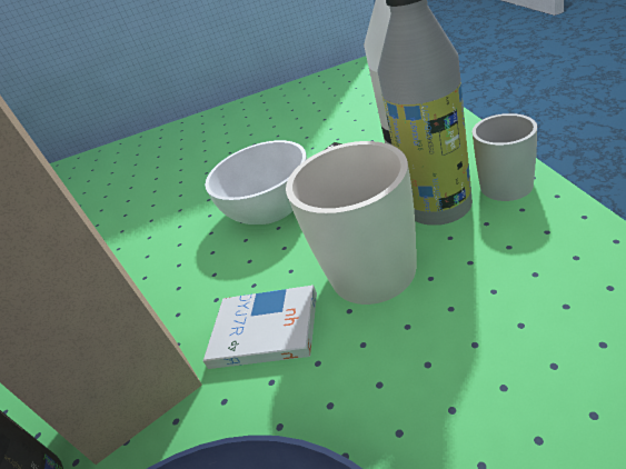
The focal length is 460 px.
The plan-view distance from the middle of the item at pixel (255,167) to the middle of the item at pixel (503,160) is 23.4 cm.
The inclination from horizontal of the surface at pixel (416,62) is 66 deg.
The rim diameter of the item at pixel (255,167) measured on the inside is 9.6 cm.
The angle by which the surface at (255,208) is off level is 83 deg.
